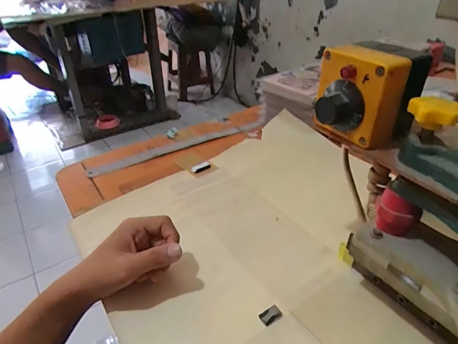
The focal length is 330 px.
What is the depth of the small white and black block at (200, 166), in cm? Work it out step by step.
Edge pixels: (191, 171), (210, 163)
True size ≈ 3.7 cm
Size in pixels = √((210 − 191)² + (171 − 163)²) = 21 px
Distance = focal length × true size / size in pixels = 330 × 3.7 / 21 = 58.1 cm
